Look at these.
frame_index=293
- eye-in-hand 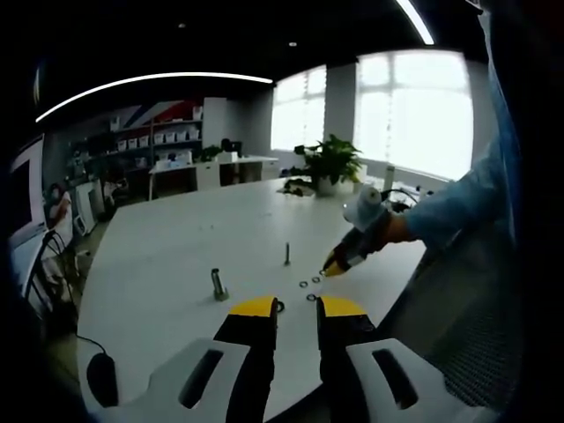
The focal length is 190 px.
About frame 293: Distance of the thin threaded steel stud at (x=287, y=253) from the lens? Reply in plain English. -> Relative to the camera, the thin threaded steel stud at (x=287, y=253) sits at a depth of 44.8 centimetres.
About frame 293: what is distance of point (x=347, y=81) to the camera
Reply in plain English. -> From where the picture was taken, point (x=347, y=81) is about 236.5 centimetres away.
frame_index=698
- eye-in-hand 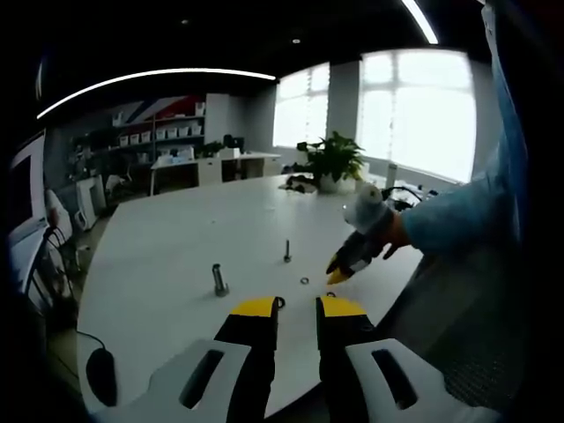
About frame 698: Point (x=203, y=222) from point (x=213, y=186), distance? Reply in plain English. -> The actual distance between point (x=203, y=222) and point (x=213, y=186) is close to 55.0 centimetres.
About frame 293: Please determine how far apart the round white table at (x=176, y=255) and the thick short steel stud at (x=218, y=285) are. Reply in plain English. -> The round white table at (x=176, y=255) and the thick short steel stud at (x=218, y=285) sit about 22.2 centimetres from each other.
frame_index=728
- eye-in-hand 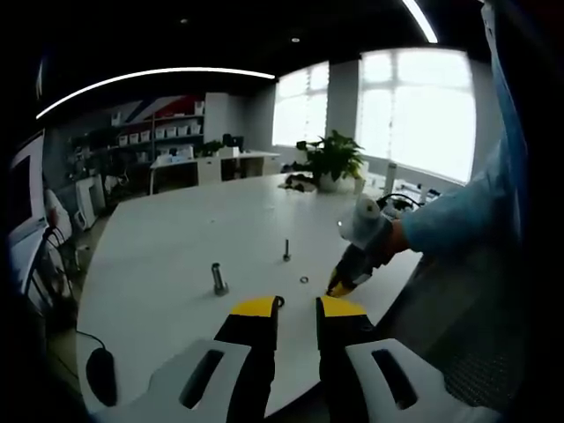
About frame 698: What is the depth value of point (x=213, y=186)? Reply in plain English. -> Relative to the camera, point (x=213, y=186) sits at a depth of 109.7 centimetres.
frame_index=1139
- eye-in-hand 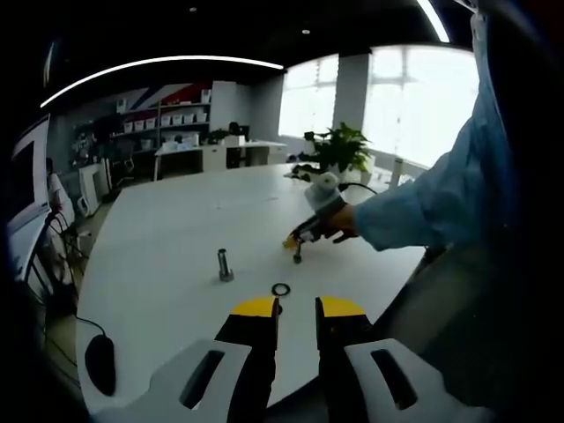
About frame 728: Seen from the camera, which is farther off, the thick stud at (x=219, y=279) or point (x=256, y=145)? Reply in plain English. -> Between the thick stud at (x=219, y=279) and point (x=256, y=145), the more distant from the lens is point (x=256, y=145).
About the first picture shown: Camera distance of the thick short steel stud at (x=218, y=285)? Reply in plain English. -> Looking through the camera, the thick short steel stud at (x=218, y=285) is about 31.6 centimetres away.
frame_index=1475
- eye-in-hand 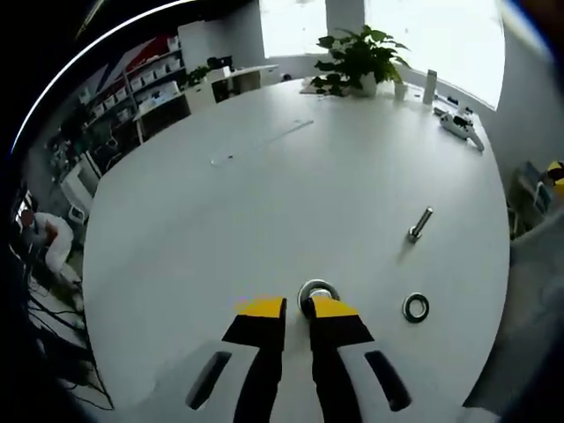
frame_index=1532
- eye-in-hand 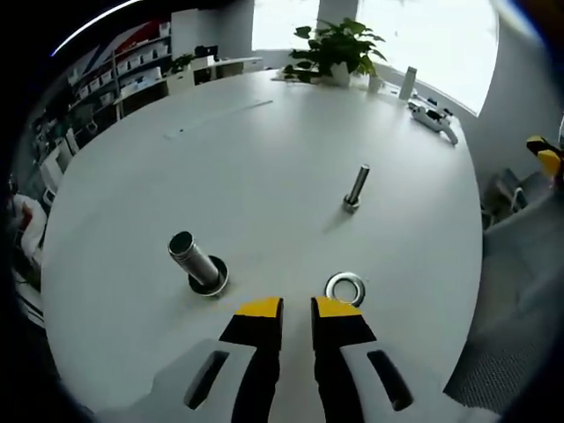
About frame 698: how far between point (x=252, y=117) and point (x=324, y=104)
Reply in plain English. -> The segment joining point (x=252, y=117) and point (x=324, y=104) has a length of 275.0 centimetres.
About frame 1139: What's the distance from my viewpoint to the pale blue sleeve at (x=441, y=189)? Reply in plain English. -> Seen from the camera, the pale blue sleeve at (x=441, y=189) lies at a depth of 21.8 centimetres.
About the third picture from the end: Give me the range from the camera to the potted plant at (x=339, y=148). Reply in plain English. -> The potted plant at (x=339, y=148) has a depth from the camera of 99.1 centimetres.
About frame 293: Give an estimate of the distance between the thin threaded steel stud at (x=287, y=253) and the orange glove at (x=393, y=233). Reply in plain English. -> The distance separating the thin threaded steel stud at (x=287, y=253) and the orange glove at (x=393, y=233) is roughly 25.1 centimetres.
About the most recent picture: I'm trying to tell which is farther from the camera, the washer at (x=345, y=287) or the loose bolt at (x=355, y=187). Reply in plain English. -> Seen from the camera, of the washer at (x=345, y=287) and the loose bolt at (x=355, y=187) the further one is the loose bolt.
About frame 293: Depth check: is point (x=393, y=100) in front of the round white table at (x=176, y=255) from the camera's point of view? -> no
